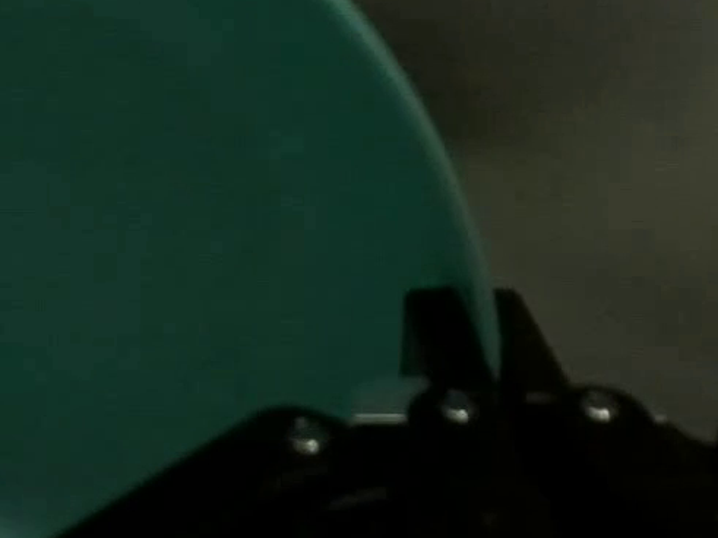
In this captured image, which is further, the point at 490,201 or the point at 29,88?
the point at 490,201

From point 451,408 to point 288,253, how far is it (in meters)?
0.076

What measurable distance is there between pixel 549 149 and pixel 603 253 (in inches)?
1.17

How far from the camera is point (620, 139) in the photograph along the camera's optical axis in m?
0.262

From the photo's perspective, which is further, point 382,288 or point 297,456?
point 382,288

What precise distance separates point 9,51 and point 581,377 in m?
0.164

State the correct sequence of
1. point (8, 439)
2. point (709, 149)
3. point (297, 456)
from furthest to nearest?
point (709, 149)
point (8, 439)
point (297, 456)

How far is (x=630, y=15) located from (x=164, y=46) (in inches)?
4.70

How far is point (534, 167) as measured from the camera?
26.4 centimetres

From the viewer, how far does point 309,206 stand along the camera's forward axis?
0.192 m

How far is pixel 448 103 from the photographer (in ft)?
0.850

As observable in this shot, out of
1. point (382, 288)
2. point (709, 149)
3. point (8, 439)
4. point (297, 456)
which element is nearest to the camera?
point (297, 456)

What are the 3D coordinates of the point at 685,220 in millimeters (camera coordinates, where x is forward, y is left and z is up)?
(268, -78, 12)

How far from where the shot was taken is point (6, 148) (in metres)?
0.202

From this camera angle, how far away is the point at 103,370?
0.219 meters

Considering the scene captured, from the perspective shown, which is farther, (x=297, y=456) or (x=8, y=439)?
(x=8, y=439)

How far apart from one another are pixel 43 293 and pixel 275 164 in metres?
0.059

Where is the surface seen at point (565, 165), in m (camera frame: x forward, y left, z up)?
(0.264, -0.049, 0.025)

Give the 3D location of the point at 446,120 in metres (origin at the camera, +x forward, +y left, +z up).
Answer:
(0.260, -0.021, 0.036)

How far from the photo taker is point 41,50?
0.189 metres

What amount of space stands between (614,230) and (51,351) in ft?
0.453

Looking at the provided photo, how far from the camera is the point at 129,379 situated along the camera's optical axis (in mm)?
218

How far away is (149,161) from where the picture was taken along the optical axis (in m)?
0.201
